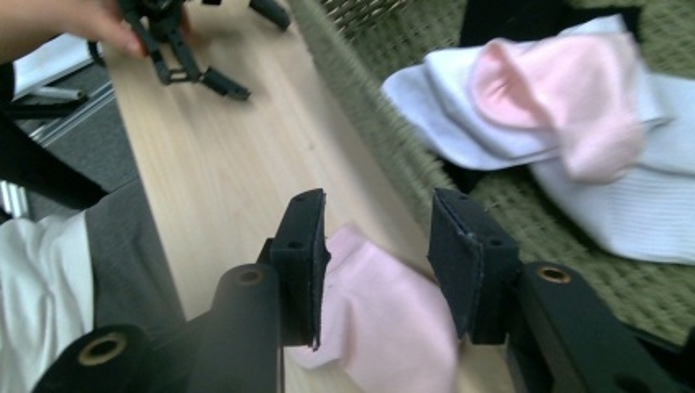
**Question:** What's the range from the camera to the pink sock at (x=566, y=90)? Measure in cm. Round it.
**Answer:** 20 centimetres

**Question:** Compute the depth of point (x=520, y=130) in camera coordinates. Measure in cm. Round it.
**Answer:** 22 centimetres

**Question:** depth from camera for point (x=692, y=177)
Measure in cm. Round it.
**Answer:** 21 centimetres

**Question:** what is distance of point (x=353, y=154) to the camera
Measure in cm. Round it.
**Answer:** 28 centimetres

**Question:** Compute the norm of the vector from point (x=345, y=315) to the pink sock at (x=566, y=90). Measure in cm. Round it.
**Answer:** 20 centimetres

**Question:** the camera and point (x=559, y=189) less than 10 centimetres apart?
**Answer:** No

